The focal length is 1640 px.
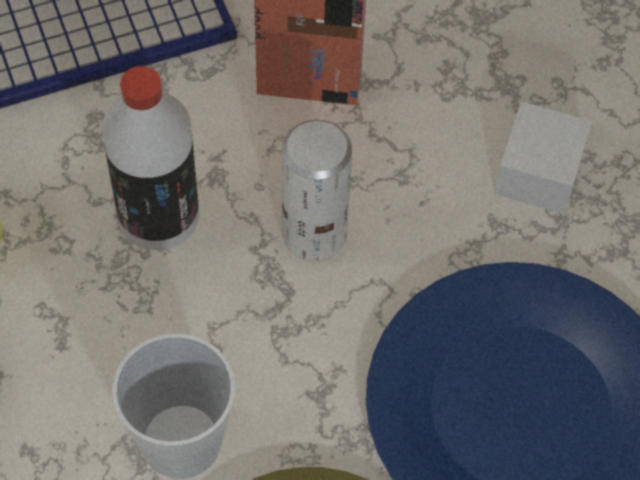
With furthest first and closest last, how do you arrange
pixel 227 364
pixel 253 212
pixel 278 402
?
1. pixel 253 212
2. pixel 278 402
3. pixel 227 364

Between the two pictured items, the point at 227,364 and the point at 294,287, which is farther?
the point at 294,287

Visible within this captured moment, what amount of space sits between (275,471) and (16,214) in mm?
317

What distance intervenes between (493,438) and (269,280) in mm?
222

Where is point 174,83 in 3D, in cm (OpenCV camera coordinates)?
(-12.6, -13.5, 142.1)

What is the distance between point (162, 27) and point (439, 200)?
28.8 centimetres

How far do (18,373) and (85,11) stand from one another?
1.122ft

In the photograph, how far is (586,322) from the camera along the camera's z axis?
1301 mm

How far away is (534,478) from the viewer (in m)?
1.24

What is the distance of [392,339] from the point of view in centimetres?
128.6

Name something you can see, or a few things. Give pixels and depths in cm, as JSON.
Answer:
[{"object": "bottle", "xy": [151, 162], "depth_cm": 122.5}, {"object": "can", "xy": [315, 189], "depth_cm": 123.5}]

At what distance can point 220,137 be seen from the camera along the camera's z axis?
1394 mm

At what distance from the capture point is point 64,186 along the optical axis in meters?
1.37

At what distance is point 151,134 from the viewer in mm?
1213

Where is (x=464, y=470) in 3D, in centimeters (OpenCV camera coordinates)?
(10.9, 17.5, 124.4)

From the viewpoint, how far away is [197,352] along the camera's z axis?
1.20 meters

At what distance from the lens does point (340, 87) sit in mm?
1391

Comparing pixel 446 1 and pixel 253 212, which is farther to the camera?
pixel 446 1
